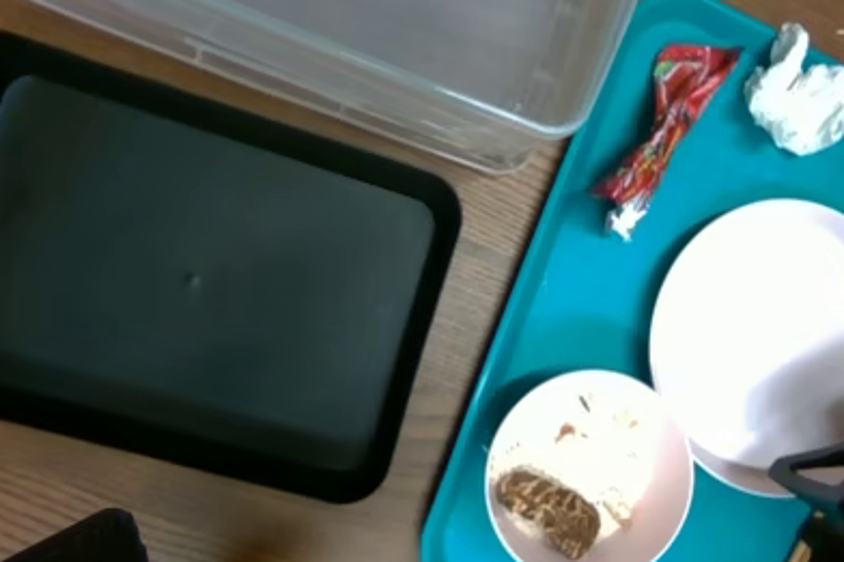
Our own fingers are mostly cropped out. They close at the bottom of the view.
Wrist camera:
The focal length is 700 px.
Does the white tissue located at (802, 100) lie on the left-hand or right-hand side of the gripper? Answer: right
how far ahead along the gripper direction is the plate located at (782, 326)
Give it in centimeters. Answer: 33.1 centimeters in the pointing direction.
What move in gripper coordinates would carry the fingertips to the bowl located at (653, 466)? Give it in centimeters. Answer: You'd move 10.2 centimeters right, 19.5 centimeters down and 25.7 centimeters forward.
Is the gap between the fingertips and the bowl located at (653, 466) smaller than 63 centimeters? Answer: Yes.
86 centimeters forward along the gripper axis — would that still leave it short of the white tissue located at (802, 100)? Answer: No.
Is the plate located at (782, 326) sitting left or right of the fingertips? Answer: Pretty sure it's right.
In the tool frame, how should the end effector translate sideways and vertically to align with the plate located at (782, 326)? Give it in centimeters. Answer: It's 19.7 centimeters right and 14.1 centimeters down.
